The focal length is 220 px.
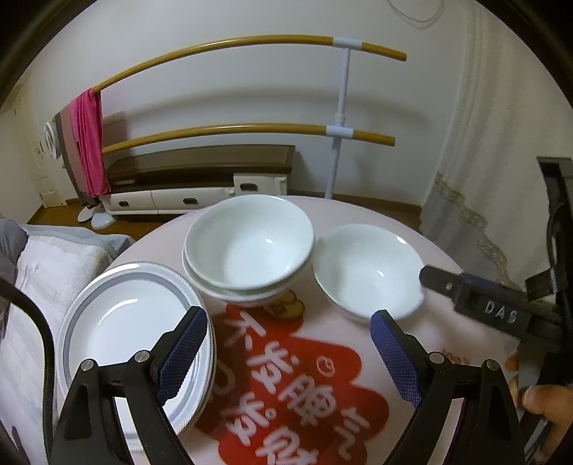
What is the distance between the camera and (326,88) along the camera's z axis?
51.96 inches

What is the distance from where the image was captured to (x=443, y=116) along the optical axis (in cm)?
123.6

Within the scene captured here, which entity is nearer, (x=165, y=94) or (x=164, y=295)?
(x=164, y=295)

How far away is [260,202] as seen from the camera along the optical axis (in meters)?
0.322

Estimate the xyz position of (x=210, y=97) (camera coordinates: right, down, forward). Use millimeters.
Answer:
(-607, -1200, 1397)

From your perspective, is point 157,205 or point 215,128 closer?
point 215,128

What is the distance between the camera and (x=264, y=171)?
138.7 cm

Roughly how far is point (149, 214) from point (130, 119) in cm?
96.4

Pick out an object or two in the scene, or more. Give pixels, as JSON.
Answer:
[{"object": "single bowl", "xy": [365, 268]}, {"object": "stacked bowls", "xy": [247, 247]}]

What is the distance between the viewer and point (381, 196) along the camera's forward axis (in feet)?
6.341

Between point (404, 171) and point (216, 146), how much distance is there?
1605 mm

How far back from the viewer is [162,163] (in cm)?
149.2

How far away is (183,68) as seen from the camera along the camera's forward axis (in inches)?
46.52

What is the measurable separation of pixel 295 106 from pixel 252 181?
27.35 inches

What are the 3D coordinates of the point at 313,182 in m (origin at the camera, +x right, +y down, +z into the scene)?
(0.212, -0.576, 1.835)

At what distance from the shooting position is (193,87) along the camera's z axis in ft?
4.328

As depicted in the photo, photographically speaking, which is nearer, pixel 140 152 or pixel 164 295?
pixel 164 295

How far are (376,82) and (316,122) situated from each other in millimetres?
584
